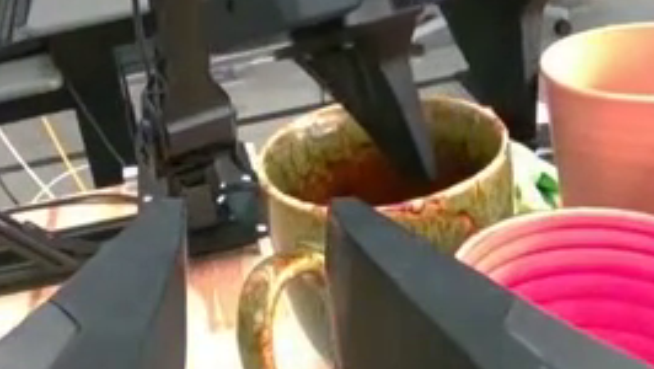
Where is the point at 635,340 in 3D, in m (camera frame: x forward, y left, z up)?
(0.292, -0.100, -0.050)

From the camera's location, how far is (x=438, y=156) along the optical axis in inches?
14.71

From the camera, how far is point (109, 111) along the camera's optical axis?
1.18m

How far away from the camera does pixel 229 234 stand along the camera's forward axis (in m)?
0.77

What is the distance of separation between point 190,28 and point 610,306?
1.394 feet

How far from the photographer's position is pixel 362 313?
93 mm

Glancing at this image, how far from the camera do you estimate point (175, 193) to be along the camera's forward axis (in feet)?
2.46

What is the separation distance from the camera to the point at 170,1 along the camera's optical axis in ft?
1.98

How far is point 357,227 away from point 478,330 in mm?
27

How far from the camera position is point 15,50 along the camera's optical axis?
48.40 inches

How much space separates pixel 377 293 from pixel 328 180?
0.30m

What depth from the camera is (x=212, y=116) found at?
2.287 feet

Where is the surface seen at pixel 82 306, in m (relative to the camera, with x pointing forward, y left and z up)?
(0.071, 0.022, -0.011)

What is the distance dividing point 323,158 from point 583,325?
0.14 meters

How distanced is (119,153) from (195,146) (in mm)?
510

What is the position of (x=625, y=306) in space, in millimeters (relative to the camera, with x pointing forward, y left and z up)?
(292, -97, -39)

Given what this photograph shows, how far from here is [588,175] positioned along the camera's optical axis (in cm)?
35.2

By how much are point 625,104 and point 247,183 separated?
1.657ft
